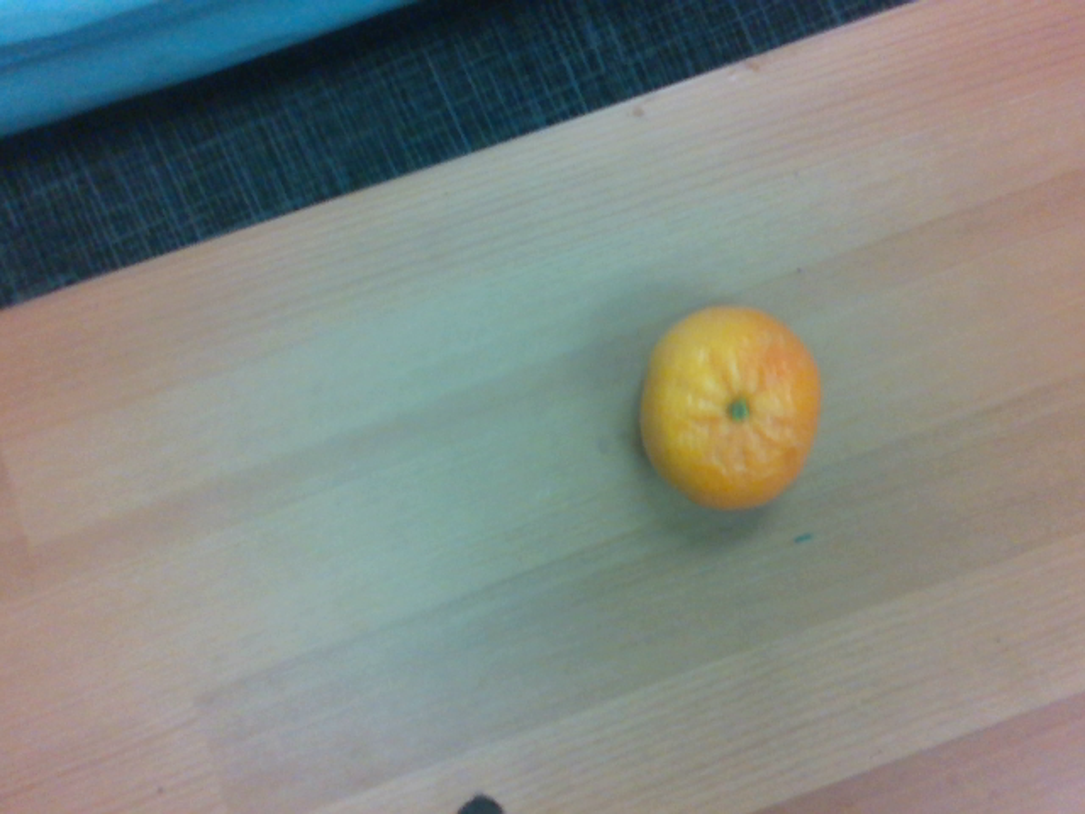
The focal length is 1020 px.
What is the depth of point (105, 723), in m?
0.307
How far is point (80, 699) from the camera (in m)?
0.308
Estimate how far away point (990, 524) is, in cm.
31.6
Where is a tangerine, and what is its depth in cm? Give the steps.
Location: (733, 382)
Opposite edges: (713, 506), (746, 306)
Size in the image = sqrt((746 - 713)^2 + (506 - 306)^2) = 203 px
Real size: about 5.7 cm
Depth = focal length * real size / size in the image = 1020 * 5.7 / 203 = 28.6 cm
